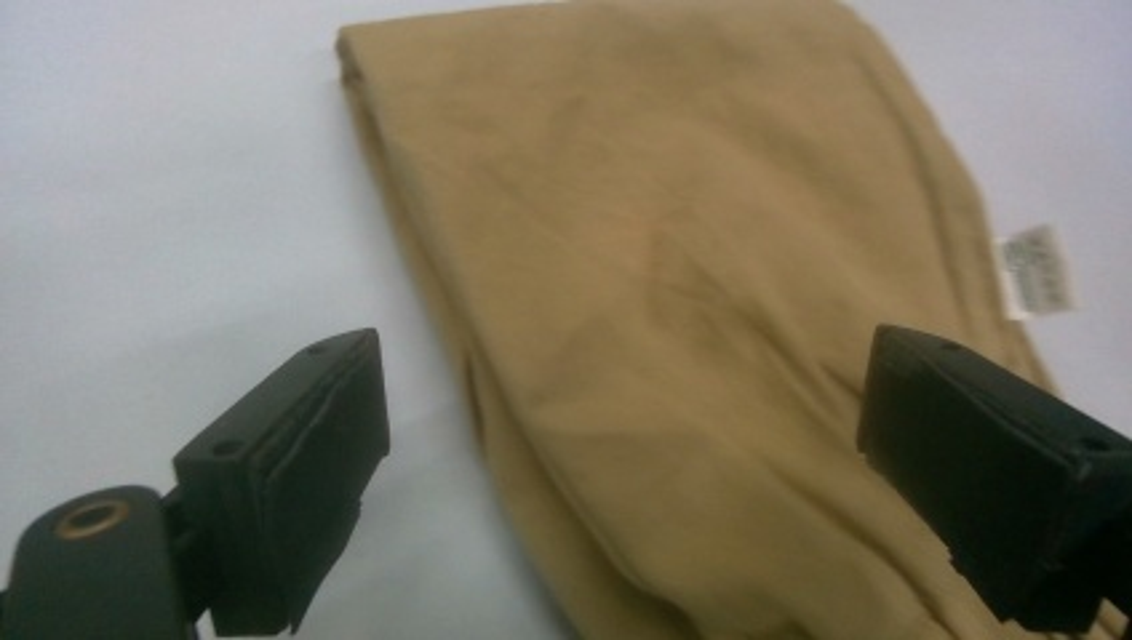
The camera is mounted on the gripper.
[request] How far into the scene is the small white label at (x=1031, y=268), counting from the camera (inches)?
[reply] 6.5 inches
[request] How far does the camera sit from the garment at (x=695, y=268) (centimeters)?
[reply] 14.6 centimeters
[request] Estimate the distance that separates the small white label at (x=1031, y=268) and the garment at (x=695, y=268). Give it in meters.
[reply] 0.103 meters
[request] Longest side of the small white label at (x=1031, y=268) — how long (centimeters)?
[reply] 2.4 centimeters
